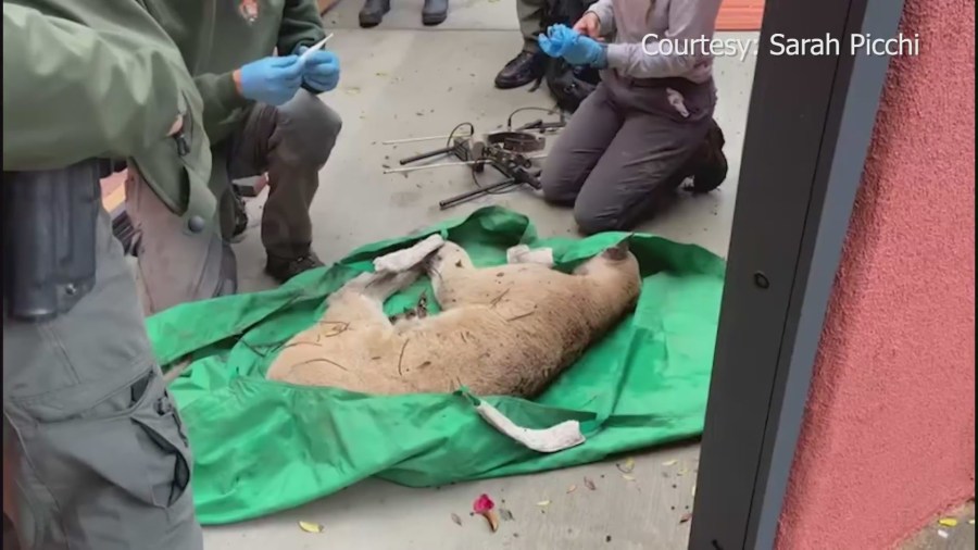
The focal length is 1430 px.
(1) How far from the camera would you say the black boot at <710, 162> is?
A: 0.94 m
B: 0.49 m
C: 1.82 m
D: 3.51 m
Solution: D
